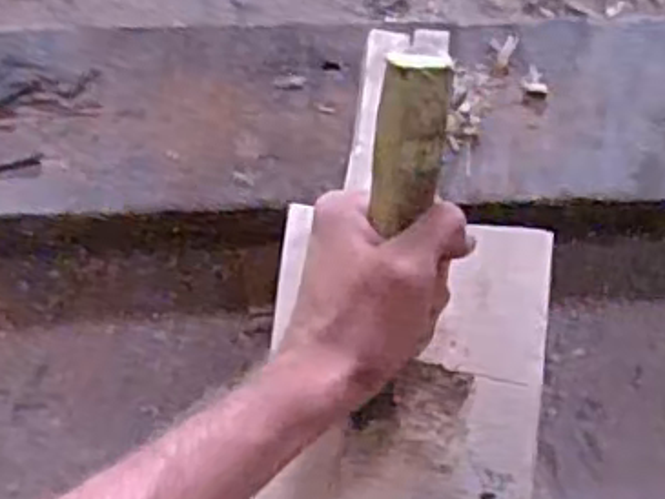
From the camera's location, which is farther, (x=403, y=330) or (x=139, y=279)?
(x=139, y=279)

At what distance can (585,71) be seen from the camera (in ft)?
1.927

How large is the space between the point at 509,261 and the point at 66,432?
290mm

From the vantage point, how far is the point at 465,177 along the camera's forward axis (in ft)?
1.916

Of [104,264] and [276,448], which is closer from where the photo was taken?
[276,448]

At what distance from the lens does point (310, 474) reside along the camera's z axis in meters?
0.488

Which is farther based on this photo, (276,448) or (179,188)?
(179,188)

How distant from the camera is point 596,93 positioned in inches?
23.01

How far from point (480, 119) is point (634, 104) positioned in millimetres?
88

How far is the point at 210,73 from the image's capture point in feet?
1.914

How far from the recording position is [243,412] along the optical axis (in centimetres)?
40.0

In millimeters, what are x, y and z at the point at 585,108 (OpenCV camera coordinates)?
(143, -80, 584)

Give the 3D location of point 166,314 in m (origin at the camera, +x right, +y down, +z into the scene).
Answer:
(-0.102, 0.040, 0.637)

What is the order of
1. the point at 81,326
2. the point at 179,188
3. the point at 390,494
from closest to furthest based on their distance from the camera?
the point at 390,494 → the point at 179,188 → the point at 81,326

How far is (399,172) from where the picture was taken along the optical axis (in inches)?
17.01

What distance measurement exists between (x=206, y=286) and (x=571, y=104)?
0.244 metres

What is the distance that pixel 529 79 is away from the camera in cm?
59.2

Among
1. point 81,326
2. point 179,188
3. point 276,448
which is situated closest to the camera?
point 276,448

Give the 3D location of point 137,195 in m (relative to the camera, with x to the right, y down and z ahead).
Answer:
(-0.106, -0.029, 0.564)

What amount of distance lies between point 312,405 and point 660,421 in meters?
0.284

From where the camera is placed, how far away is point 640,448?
0.613m

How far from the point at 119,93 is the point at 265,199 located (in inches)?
3.89

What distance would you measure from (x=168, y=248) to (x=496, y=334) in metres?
0.232
